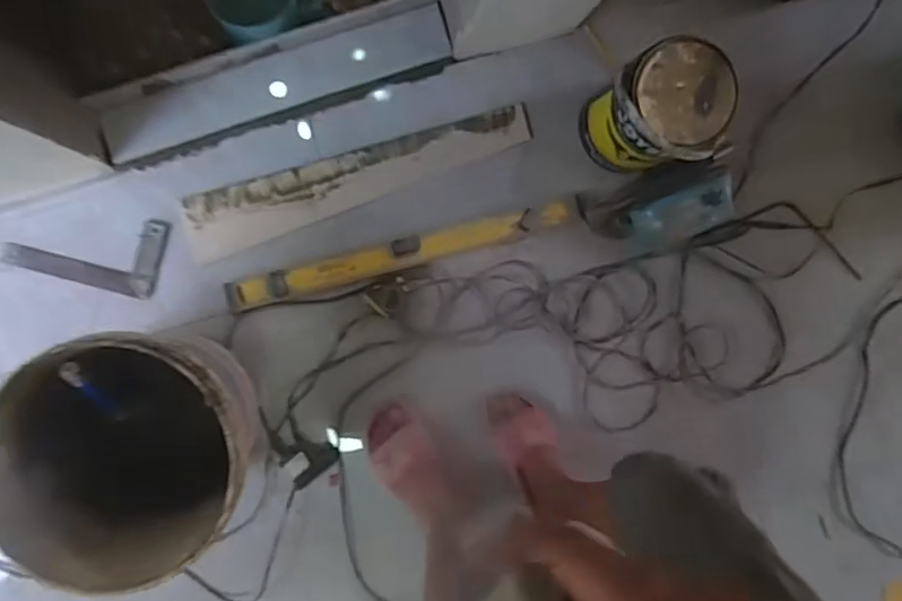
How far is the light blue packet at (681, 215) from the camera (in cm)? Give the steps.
Edge pixels: (626, 239), (733, 191)
Real size ≈ 20.3 cm
Apparent size = sqrt((733 - 626)^2 + (239 - 191)^2) = 117 px
Focal length ≈ 640 px
Distance from the camera = focal length * real size / apparent size = 640 * 20.3 / 117 = 111.0 cm
